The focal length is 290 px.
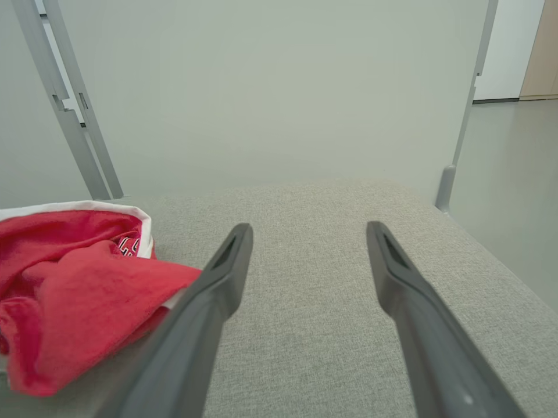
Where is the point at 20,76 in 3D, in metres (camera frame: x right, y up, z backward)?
(-0.563, 0.289, -0.627)

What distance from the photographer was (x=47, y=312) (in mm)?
184

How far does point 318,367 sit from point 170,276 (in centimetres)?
12.9

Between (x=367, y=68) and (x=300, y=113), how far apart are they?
0.202 metres

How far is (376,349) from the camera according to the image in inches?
8.61

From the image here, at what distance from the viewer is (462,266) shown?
29.8 centimetres

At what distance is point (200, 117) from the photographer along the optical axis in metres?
0.715

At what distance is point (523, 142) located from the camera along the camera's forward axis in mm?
2150

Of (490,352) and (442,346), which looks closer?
(442,346)

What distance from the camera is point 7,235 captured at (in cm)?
22.3

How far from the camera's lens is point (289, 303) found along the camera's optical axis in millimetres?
261

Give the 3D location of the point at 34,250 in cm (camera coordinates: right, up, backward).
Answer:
(-19.2, -3.3, -23.1)

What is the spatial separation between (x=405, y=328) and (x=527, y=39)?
4.292 m

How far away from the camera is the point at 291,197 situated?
0.445m

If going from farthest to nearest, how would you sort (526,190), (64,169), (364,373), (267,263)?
1. (526,190)
2. (64,169)
3. (267,263)
4. (364,373)

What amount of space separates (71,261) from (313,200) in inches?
11.88

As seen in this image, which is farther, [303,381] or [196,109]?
[196,109]

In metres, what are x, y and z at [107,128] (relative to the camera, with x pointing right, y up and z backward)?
(-0.411, 0.193, -0.704)

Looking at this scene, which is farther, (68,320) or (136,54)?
(136,54)

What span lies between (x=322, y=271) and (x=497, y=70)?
3949mm

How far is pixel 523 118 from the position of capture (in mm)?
2740

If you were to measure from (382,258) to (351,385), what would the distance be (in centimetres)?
15.6

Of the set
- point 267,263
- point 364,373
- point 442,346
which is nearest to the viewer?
point 442,346
